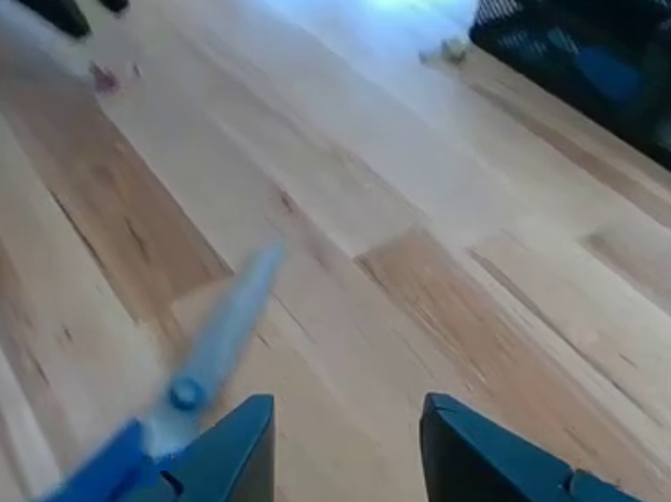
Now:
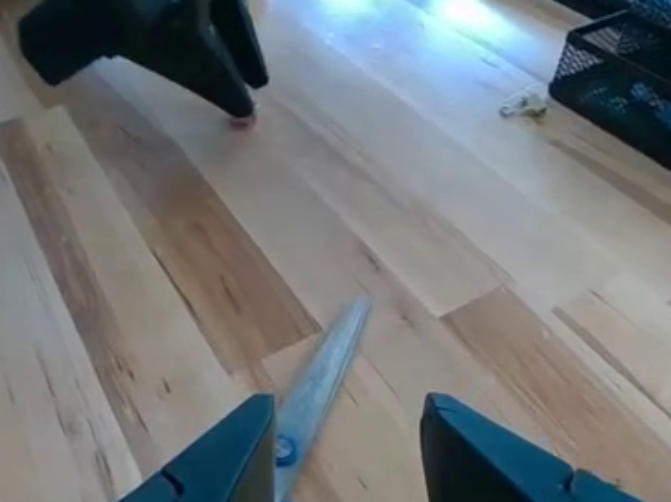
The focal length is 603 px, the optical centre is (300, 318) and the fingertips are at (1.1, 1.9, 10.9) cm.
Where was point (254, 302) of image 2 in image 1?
[162, 247]
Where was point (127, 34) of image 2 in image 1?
out of view
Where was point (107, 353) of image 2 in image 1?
[3, 304]
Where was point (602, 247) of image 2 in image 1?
[516, 188]
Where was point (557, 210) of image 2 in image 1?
[475, 152]
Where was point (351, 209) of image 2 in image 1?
[266, 151]
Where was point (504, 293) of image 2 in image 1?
[419, 233]
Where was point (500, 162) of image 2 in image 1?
[421, 106]
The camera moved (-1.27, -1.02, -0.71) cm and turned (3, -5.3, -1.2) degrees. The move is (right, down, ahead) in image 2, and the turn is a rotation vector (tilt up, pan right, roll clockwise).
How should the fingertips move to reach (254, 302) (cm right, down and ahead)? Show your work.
Same point in image 1: (162, 247)
Lens distortion: small
Without the rotation = (162, 247) rotated by (-3, 5.3, 1.2) degrees = (221, 278)
Disparity in x = 221 - 254 = -33 px
Pixels from centre = 221 - 300 = -79 px
Depth = (focal length * move right - pixels from centre * move ahead) / disparity = (603 * (-1.27) - (-79) * (-0.71)) / (-33) = (-765.81 - 56.09) / (-33) = -821.9 / (-33) = 24.9 cm
Right of the camera = (x - centre x) * depth / focal length = (254 - 300) * 24.9 / 603 = -1.9 cm
Down from the camera = (y - centre y) * depth / focal length = (302 - 318) * 24.9 / 603 = -0.7 cm
From the fingertips = (right, down, depth) - fingertips = (-1.9, -0.7, 24.9) - (1.1, 1.9, 10.9) = (-3.0, -2.6, 14.0) cm
Between the fingers? no
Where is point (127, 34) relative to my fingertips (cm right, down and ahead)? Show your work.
Same point in image 1: out of view, so can't triangulate
Depth ≈ 25.8 cm
Right of the camera = (x - centre x) * depth / focal length = (127 - 300) * 25.8 / 603 = -7.4 cm
Down from the camera = (y - centre y) * depth / focal length = (34 - 318) * 25.8 / 603 = -12.2 cm
From the fingertips = (right, down, depth) - fingertips = (-7.4, -12.2, 25.8) - (1.1, 1.9, 10.9) = (-8.5, -14.1, 14.9) cm
Between the fingers? no
